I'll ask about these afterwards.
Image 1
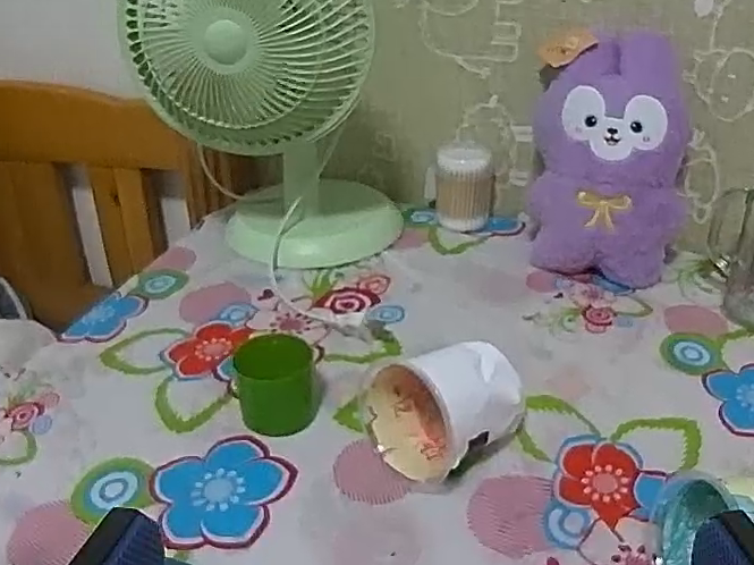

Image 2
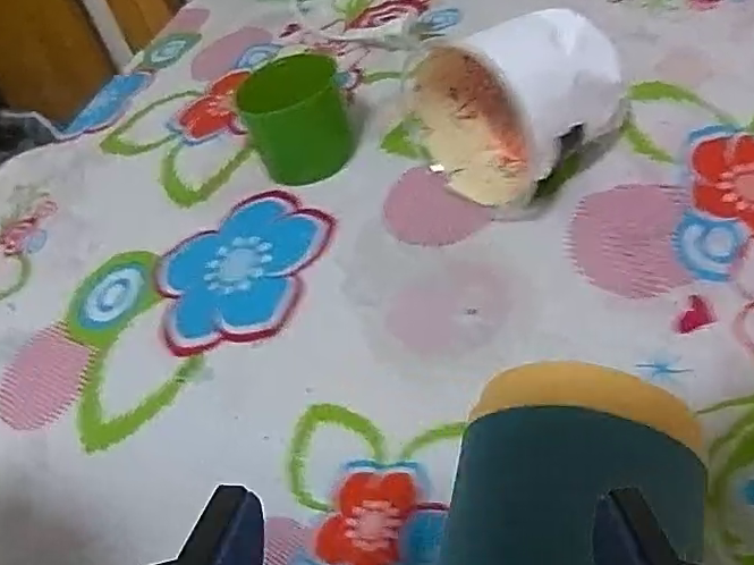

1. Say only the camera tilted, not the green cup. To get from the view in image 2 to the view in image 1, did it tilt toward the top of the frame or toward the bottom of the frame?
Toward the top of the frame
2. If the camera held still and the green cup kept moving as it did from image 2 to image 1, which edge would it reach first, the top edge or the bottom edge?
The bottom edge
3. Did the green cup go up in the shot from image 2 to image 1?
No
